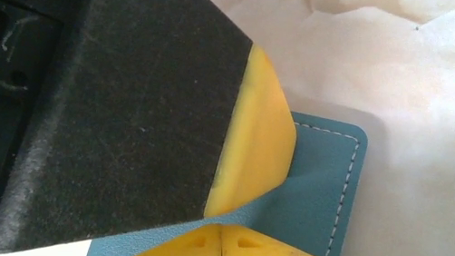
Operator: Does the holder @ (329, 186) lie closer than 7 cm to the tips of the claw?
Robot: Yes.
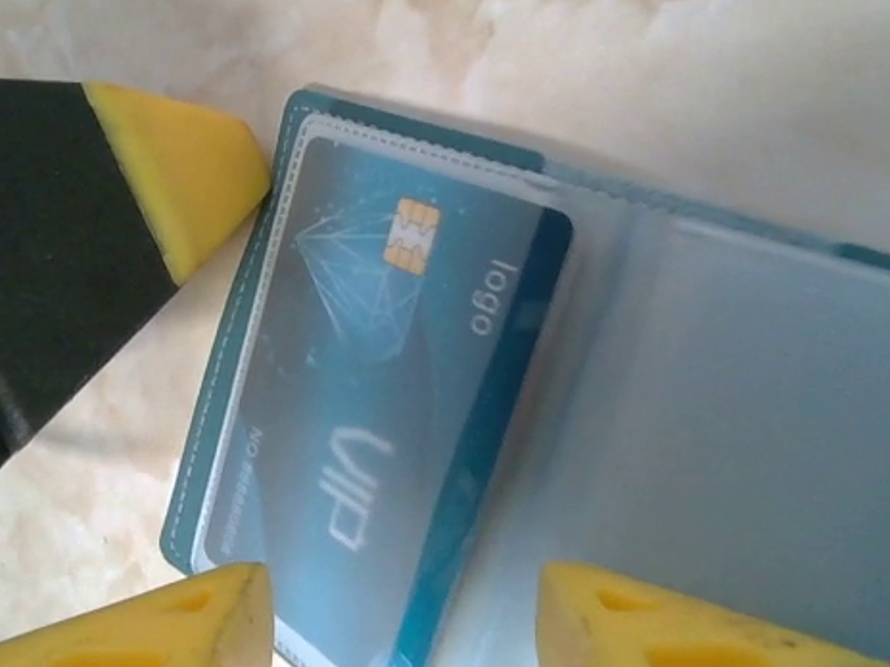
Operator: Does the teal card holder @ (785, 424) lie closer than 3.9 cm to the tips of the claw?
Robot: No.
